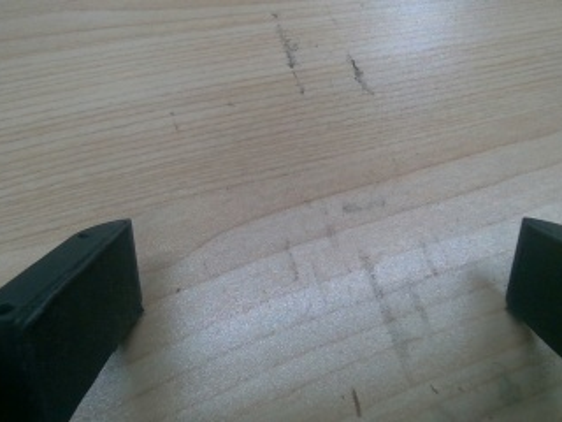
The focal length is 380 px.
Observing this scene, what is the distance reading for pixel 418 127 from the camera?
4.75 inches

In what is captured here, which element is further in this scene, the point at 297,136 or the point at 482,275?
the point at 297,136

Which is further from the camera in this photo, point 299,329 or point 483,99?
point 483,99

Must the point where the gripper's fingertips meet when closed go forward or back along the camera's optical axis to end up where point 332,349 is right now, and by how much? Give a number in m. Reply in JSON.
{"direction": "back", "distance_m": 0.022}

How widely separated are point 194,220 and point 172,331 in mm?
30

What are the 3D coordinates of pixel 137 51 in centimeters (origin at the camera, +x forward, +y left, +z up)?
(13.7, 5.2, 5.7)

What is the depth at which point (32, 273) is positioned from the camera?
0.063 metres

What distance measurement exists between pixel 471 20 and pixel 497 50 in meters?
0.017

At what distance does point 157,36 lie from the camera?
141 millimetres

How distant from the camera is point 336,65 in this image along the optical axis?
0.133 meters

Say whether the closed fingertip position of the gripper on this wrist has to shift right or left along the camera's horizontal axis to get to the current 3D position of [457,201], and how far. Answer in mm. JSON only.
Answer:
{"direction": "right", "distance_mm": 40}

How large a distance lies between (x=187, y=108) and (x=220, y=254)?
0.173 feet

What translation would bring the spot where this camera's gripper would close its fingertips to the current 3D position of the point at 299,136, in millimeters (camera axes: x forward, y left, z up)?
(6, 5, 31)

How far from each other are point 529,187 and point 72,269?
0.390ft

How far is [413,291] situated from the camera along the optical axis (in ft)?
0.320

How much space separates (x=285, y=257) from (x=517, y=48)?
115 mm

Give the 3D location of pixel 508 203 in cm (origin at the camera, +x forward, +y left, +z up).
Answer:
(10.8, -6.5, 0.2)

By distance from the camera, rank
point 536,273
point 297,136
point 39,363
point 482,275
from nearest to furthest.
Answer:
point 39,363 → point 536,273 → point 482,275 → point 297,136

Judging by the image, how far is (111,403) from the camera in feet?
0.285

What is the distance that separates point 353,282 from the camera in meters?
0.099

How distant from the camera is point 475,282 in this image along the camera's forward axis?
0.323 feet

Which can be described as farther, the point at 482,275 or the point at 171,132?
the point at 171,132

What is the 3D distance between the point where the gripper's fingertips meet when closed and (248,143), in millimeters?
35

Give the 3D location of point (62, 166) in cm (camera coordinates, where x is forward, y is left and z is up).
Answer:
(11.6, 6.7, 1.4)

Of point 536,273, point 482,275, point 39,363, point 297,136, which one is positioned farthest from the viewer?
point 297,136

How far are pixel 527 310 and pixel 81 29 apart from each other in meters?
0.169

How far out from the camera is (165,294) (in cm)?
9.8
